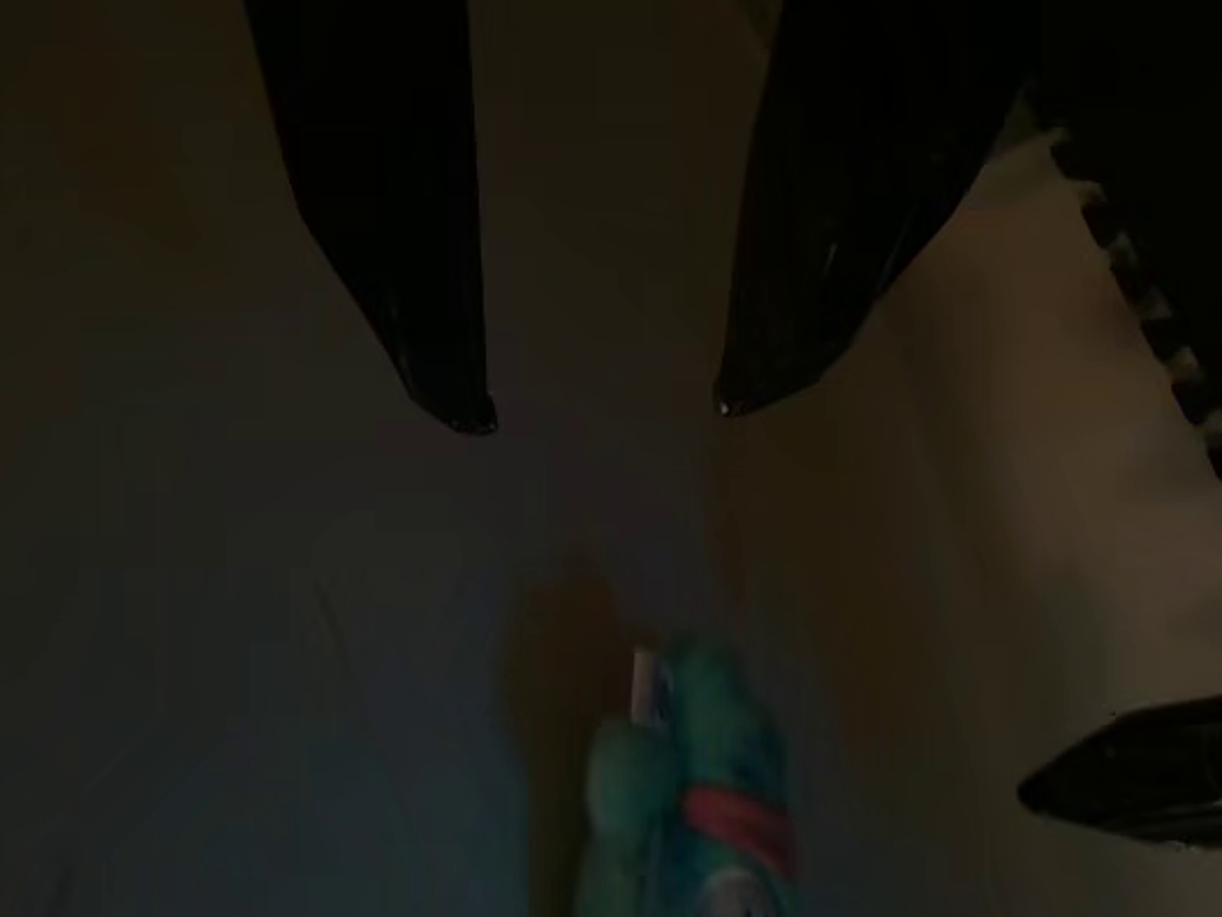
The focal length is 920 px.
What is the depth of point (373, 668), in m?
0.182
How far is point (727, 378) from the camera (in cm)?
10.3
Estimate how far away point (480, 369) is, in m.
0.090
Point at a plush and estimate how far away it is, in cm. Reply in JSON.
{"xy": [688, 885], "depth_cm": 18.4}
